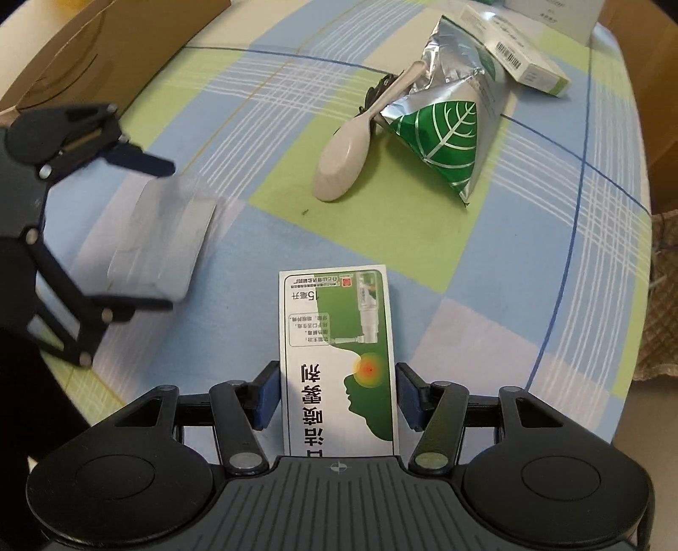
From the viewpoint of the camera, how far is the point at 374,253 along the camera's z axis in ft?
0.626

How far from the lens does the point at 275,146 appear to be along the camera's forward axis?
8.70 inches

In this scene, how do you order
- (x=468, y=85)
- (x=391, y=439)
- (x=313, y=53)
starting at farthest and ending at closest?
1. (x=313, y=53)
2. (x=468, y=85)
3. (x=391, y=439)

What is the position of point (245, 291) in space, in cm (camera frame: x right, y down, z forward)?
(-5.7, -0.1, 19.3)

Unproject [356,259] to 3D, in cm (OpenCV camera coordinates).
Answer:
(1.2, -2.0, 19.1)

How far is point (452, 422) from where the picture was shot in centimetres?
7.1

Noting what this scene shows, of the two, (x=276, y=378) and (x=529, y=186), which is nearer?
(x=276, y=378)

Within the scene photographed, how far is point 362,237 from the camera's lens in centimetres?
19.4

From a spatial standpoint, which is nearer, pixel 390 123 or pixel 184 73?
pixel 390 123

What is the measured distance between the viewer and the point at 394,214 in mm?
196

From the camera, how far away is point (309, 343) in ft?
0.432

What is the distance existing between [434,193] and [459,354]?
106mm

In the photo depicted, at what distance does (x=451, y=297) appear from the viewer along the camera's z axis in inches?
7.05

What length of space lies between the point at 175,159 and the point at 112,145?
9.1 centimetres

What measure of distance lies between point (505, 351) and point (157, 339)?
0.735 feet

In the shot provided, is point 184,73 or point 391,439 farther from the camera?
point 184,73

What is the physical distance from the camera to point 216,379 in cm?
18.1

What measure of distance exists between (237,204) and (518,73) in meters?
0.256

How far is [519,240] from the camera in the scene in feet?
0.601

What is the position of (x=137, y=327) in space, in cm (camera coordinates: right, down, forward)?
(-14.4, 2.5, 19.5)

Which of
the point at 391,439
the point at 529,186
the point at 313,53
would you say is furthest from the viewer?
the point at 313,53

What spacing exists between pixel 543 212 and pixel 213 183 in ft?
0.801

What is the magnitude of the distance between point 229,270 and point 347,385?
116mm
